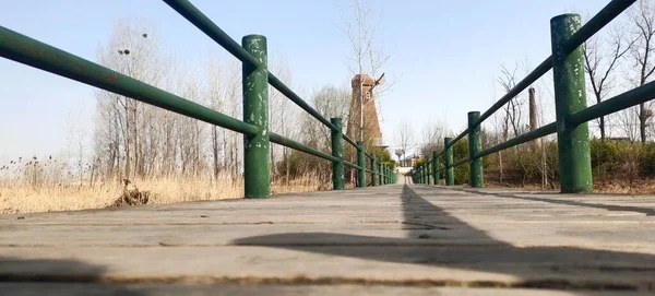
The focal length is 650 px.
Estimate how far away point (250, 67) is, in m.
4.077
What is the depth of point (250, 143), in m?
4.068
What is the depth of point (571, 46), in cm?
389.4
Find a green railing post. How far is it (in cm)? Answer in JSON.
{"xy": [568, 106], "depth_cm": 392.2}
